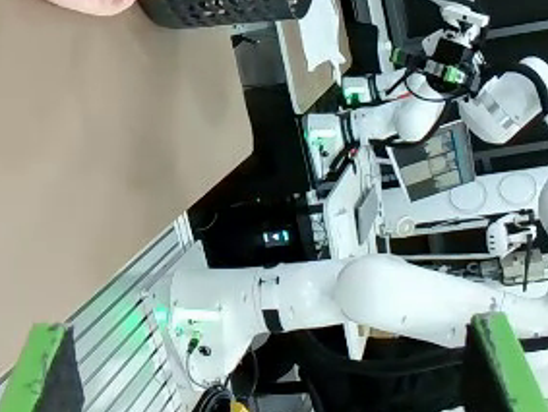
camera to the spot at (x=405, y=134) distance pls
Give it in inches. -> Around 82.3 in.
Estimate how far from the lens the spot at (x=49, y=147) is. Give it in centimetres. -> Around 65.6 cm.
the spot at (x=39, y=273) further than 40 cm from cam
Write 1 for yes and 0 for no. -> 1
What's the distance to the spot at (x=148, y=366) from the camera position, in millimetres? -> Around 1071 mm.
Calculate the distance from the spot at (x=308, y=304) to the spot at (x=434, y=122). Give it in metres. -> Around 1.156 m.
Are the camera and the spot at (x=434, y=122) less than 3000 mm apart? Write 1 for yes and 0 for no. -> 1
